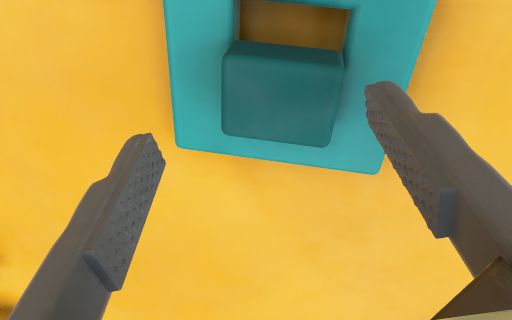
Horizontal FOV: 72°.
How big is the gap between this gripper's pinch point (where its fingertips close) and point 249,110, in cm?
2.4

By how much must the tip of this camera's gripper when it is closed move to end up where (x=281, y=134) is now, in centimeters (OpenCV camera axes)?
(1.1, 0.1, 2.6)

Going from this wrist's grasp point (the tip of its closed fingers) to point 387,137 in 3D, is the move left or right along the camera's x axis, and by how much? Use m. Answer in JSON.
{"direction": "right", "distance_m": 0.039}

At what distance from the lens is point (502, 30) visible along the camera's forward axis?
0.542 ft

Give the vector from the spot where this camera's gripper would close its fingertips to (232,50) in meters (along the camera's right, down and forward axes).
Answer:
(-0.011, -0.034, 0.014)

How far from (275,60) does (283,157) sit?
6.9 centimetres

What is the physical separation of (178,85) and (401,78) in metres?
0.110

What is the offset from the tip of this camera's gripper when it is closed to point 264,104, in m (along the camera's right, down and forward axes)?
(0.003, -0.012, 0.019)

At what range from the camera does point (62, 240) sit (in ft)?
0.297

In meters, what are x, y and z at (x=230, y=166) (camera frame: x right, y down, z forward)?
(-0.017, 0.004, 0.236)

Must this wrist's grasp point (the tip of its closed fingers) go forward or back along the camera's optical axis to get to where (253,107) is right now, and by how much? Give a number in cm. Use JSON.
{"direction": "forward", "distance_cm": 2.0}

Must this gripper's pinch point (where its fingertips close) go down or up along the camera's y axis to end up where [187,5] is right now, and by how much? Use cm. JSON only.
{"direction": "up", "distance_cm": 5.8}

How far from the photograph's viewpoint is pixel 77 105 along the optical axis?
227 millimetres

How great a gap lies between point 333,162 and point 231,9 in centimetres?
9.6

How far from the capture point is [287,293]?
307 mm

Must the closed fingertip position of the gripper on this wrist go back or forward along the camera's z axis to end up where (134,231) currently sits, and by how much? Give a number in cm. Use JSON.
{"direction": "back", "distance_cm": 2.7}

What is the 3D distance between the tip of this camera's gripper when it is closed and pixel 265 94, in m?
0.022

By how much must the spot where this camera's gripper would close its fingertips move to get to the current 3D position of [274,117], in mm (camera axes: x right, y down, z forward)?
(7, -6, 21)

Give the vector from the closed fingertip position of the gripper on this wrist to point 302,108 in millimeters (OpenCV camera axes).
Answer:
(19, -10, 17)

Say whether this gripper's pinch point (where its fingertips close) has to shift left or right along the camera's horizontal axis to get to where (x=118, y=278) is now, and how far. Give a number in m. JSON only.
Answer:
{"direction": "left", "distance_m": 0.038}
